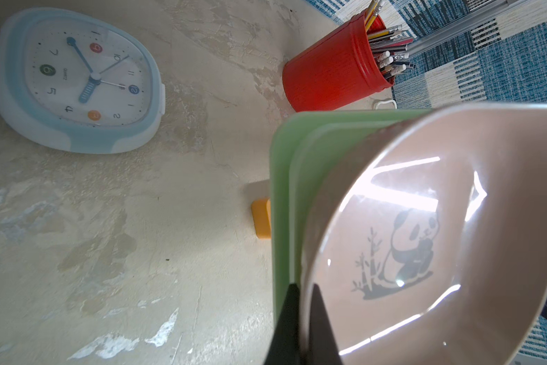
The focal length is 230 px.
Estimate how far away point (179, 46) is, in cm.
27.1
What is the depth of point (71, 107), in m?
0.169
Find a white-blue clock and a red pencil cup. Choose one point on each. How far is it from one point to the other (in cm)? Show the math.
White-blue clock: at (78, 88), depth ≈ 17.5 cm
Red pencil cup: at (331, 75), depth ≈ 34.5 cm
Offset across the image ≈ 21.9 cm
Depth offset = 34.5 - 17.5 = 17.0 cm
Distance = √(offset across the image² + depth offset²) = √(21.9² + 17.0²) = 27.7 cm
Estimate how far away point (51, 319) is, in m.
0.164
